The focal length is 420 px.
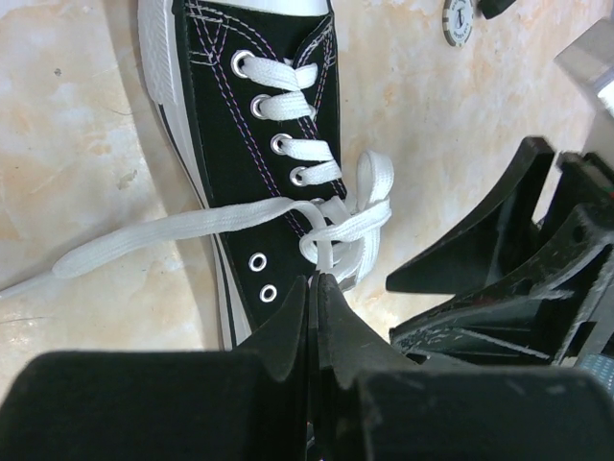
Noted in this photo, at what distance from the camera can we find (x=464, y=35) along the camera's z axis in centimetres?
31.4

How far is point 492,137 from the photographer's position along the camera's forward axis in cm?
39.4

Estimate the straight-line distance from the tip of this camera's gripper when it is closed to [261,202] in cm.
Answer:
4.8

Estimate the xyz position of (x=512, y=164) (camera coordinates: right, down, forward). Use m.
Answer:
(0.114, -0.037, 0.227)

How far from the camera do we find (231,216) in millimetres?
173

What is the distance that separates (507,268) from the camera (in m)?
0.250

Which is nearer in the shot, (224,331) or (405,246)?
(224,331)

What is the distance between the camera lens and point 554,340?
0.192m

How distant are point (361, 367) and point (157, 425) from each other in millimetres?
48

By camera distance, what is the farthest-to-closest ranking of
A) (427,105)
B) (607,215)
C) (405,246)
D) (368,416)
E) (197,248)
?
(405,246) → (427,105) → (197,248) → (607,215) → (368,416)

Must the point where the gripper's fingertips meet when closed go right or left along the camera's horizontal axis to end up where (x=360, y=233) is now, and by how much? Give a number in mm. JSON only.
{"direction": "right", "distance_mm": 20}

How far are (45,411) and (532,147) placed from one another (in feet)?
0.770

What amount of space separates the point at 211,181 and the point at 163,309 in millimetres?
70

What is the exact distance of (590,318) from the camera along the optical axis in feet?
0.591

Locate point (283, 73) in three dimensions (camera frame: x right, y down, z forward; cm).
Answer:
(-0.9, -5.9, 15.5)

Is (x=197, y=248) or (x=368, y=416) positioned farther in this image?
(x=197, y=248)

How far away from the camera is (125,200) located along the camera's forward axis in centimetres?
17.3

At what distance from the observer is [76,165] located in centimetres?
15.7

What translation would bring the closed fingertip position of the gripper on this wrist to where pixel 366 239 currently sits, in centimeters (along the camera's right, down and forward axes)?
(2.4, -1.5, 4.3)

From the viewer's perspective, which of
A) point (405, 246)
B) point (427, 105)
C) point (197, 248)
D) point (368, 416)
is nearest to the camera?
point (368, 416)

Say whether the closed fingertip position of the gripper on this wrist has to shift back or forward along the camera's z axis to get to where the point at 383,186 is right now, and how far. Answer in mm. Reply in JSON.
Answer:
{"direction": "forward", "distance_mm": 30}

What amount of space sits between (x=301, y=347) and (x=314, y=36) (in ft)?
0.451

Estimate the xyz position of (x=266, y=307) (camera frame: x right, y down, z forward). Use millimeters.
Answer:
(-19, 36, 197)

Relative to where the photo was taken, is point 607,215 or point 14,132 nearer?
point 14,132

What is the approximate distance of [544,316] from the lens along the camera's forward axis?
19.7 centimetres

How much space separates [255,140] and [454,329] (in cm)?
13.6

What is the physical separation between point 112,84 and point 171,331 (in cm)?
11.3
